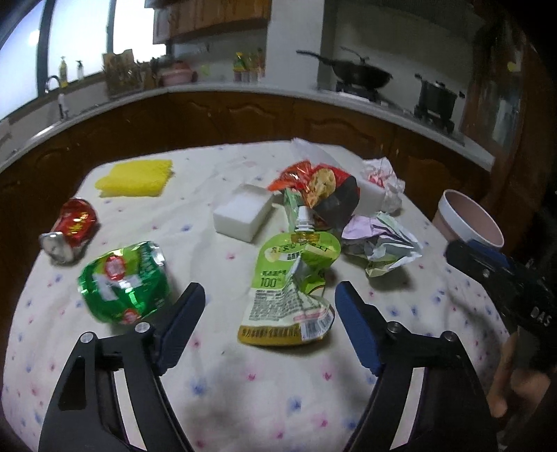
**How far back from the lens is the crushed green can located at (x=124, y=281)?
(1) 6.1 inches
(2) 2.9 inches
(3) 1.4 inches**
1

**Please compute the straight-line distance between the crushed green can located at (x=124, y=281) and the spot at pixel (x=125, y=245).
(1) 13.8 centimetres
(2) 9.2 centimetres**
2

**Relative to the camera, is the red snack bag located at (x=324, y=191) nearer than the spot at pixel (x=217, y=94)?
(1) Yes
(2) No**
1

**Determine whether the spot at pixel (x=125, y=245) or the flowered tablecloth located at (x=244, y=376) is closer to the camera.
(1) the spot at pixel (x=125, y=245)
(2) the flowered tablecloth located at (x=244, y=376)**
2

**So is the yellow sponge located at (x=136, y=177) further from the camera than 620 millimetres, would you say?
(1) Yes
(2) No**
2

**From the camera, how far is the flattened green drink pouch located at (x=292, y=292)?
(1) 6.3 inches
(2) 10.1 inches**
1

